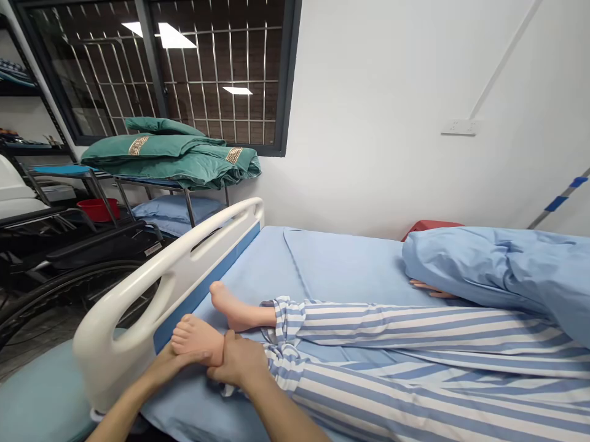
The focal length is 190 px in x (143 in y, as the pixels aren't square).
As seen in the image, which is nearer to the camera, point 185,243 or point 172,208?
point 185,243

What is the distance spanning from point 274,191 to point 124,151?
3.061 ft

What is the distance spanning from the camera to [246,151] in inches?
44.79

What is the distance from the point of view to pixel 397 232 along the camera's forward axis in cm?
145.9

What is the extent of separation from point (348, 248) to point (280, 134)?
1029mm

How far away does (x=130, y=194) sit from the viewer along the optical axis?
1831mm

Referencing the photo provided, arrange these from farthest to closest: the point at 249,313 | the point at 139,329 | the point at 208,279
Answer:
the point at 208,279
the point at 249,313
the point at 139,329

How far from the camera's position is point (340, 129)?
118.5 cm

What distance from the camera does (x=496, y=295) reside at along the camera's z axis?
563 mm

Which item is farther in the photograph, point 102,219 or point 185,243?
point 102,219

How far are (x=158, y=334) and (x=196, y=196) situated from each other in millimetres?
1555

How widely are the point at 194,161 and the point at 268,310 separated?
91.1cm

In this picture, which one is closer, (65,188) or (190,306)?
(190,306)

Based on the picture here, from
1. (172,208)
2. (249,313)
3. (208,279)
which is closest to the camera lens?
(249,313)

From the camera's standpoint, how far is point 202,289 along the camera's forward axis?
51.8cm

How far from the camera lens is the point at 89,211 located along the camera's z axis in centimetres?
136.3

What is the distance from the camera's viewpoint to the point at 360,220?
1.43 m

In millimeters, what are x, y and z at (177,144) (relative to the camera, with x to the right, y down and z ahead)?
(-558, -484, 861)

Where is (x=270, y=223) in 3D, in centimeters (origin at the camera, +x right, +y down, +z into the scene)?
(-21.6, 2.7, 163.7)

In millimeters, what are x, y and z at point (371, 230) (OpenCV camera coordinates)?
(560, 91, 1458)

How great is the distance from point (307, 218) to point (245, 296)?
1.03 meters

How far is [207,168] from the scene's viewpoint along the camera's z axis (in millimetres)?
924

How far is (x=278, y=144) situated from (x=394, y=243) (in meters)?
1.07
